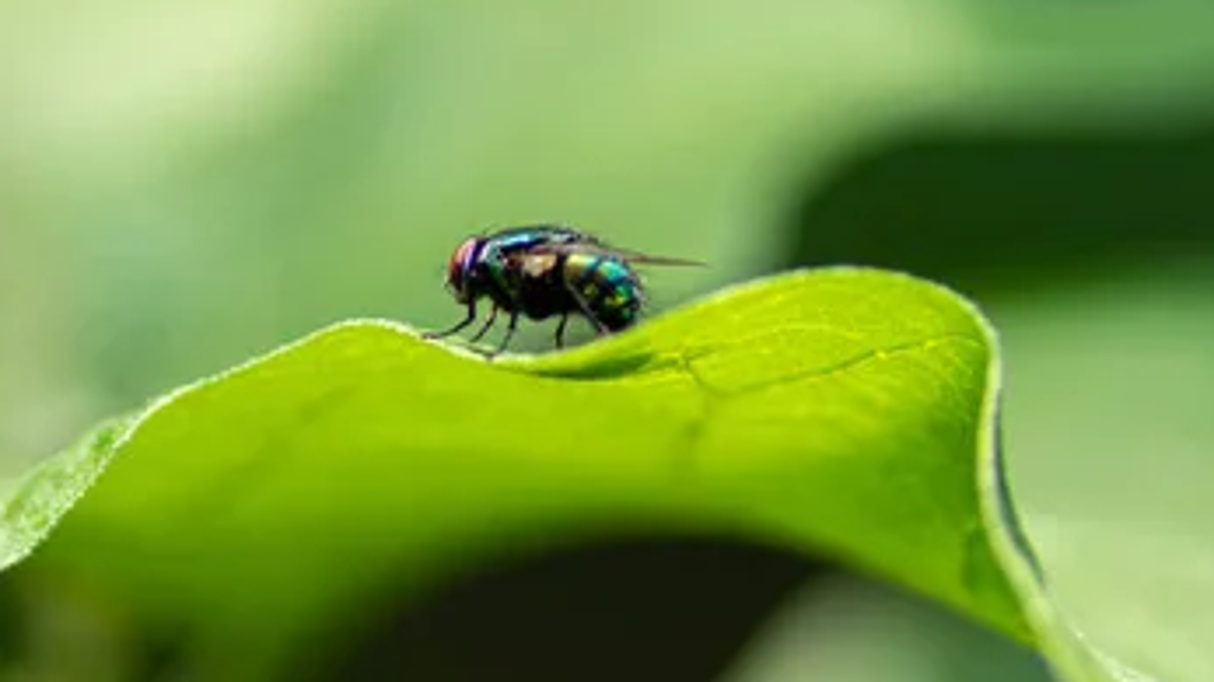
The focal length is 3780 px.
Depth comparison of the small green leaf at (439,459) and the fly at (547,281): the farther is the fly.
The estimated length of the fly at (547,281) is 1 cm.
